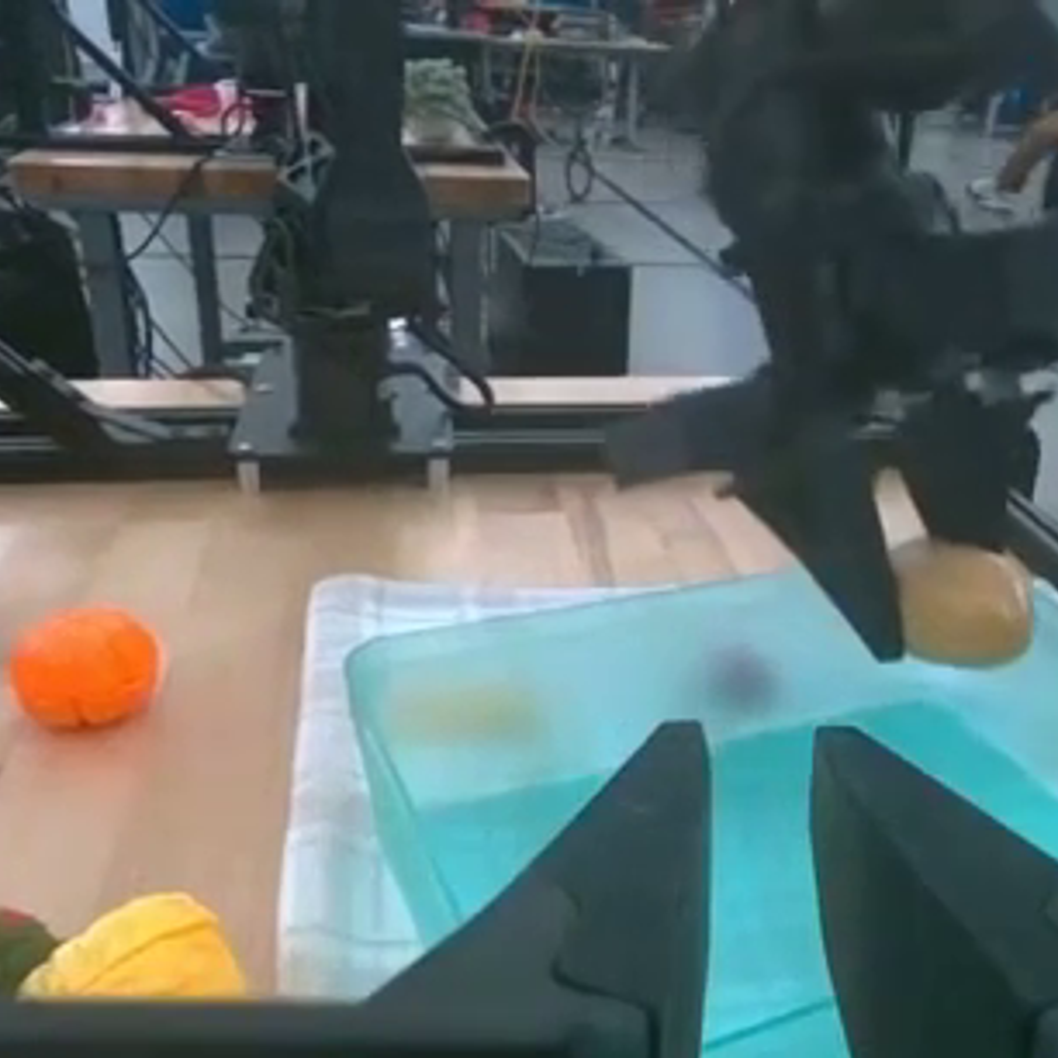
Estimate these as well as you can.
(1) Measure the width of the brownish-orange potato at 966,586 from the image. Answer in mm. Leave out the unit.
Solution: 41
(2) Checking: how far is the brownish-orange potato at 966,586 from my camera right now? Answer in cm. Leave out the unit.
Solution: 36.8
